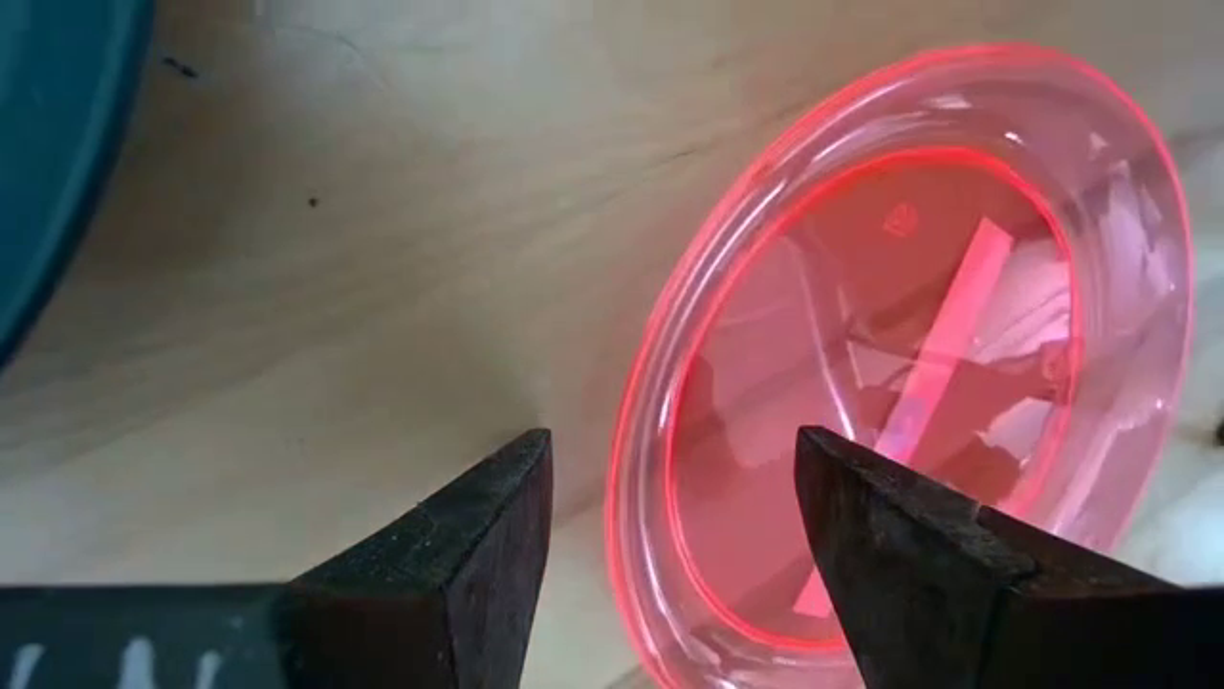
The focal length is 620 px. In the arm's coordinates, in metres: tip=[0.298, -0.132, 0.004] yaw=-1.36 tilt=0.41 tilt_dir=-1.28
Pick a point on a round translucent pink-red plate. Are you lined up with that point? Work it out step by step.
Round translucent pink-red plate: pixel (924, 297)
Going straight down, the gripper lands at: (640, 427)
Gap right in the image: about 0.069 m
Gap up in the image: about 0.020 m
Image right, in the arm's axes = (cos(yaw), sin(yaw)) = (cos(-1.36), sin(-1.36)) = (0.209, -0.978)
Image up, in the arm's axes = (-sin(yaw), cos(yaw)) = (0.978, 0.209)
Move = gap right * image right + gap up * image up = 0.069 * (0.209, -0.978) + 0.020 * (0.978, 0.209) = (0.034, -0.063) m
New position = tip + move = (0.298, -0.132) + (0.034, -0.063) = (0.332, -0.195) m
Length of the move = sqrt(0.034^2 + (-0.063)^2) = 0.072 m
Lined up (within 0.02 m)? 0.072 >= 0.02, so no
